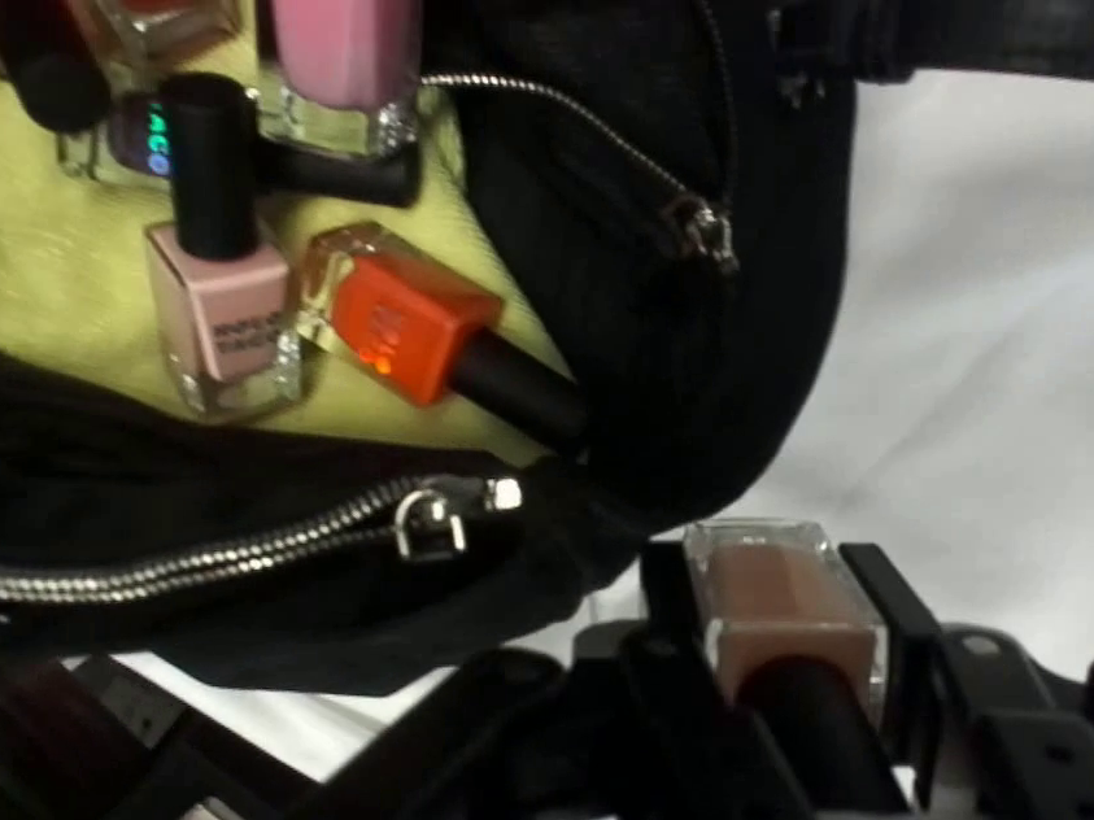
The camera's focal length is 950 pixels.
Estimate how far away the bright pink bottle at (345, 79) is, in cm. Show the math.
Actual size: about 3.4 cm
Edge pixels: (261, 79), (418, 79)
Size in the image = 418 - 261 = 157 px
Depth = focal length * actual size / size in the image = 950 * 3.4 / 157 = 20.6 cm
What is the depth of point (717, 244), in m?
0.219
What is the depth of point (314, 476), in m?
0.192
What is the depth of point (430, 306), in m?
0.224
